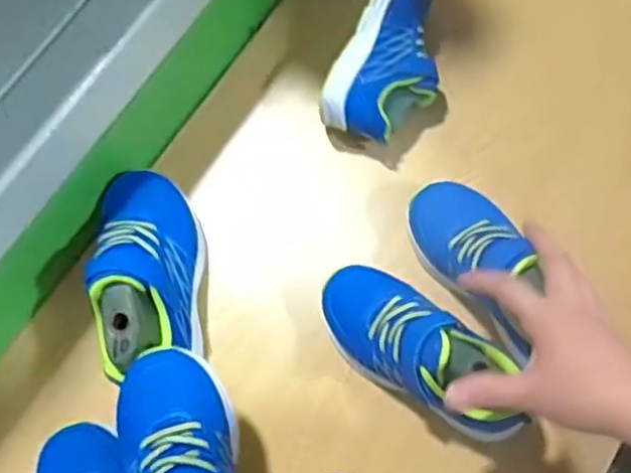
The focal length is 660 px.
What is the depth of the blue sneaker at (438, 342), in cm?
51.2
